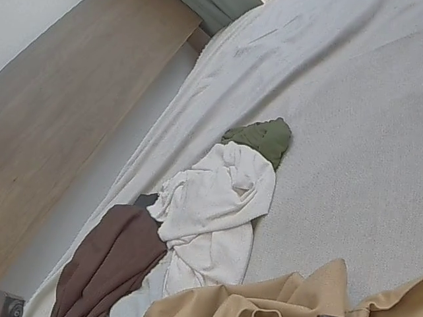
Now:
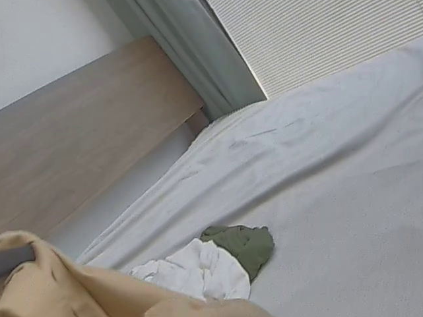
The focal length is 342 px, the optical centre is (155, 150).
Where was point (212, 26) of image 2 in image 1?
out of view
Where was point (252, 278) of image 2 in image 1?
[275, 166]
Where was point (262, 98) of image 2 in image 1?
[258, 3]
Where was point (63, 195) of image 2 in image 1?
[83, 134]
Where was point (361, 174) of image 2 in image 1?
[364, 54]
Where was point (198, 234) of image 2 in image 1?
[219, 139]
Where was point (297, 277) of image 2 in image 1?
[317, 156]
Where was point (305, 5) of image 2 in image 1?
out of view
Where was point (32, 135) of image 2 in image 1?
[41, 84]
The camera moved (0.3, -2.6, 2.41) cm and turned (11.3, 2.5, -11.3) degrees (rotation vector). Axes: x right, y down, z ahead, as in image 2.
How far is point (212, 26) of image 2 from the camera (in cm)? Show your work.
In image 1: out of view, so can't triangulate
Depth ≈ 125.5 cm
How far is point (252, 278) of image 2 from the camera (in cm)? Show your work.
In image 1: (275, 166)
Lens distortion: too large to triangulate
Depth ≈ 42.9 cm
